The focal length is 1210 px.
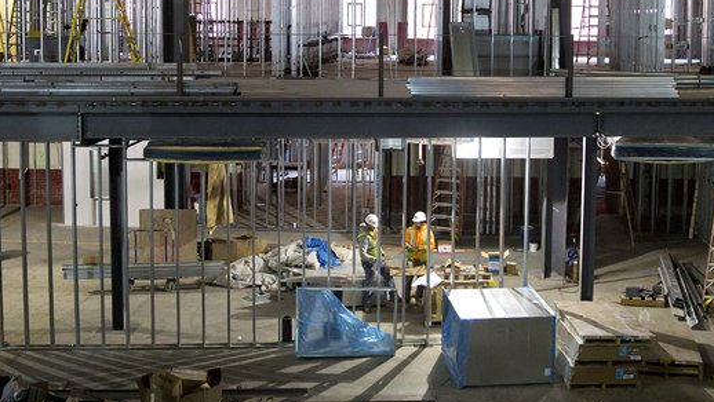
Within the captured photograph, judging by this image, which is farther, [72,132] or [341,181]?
[341,181]

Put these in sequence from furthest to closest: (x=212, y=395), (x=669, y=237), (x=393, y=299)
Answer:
(x=669, y=237)
(x=393, y=299)
(x=212, y=395)

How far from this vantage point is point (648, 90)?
15480 mm

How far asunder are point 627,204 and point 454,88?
971cm

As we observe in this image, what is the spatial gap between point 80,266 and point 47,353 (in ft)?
12.7

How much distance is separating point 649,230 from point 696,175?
4.98ft

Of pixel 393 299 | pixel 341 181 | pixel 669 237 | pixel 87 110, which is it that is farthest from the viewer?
pixel 341 181

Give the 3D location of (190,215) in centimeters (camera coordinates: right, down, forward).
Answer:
(-277, 24, 2049)

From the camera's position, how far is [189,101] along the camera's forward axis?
14695 mm

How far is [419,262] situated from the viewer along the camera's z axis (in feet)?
61.4

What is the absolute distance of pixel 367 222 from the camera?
57.3 ft

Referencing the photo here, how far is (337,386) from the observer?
578 inches

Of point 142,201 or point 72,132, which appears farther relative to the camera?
point 142,201

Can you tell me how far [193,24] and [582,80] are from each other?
11.2 m

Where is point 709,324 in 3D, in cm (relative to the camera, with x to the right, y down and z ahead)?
(515, 181, 1738)

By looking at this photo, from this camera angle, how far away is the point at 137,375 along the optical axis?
1497 cm

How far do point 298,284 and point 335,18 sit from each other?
13152 millimetres

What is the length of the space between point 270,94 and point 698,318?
701cm

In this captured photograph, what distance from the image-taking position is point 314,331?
15.9 m

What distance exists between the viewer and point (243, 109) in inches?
583

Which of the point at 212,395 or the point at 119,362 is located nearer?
the point at 212,395

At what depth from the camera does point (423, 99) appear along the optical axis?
1489 cm

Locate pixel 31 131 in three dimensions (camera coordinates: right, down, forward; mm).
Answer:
(-3950, -846, 14988)
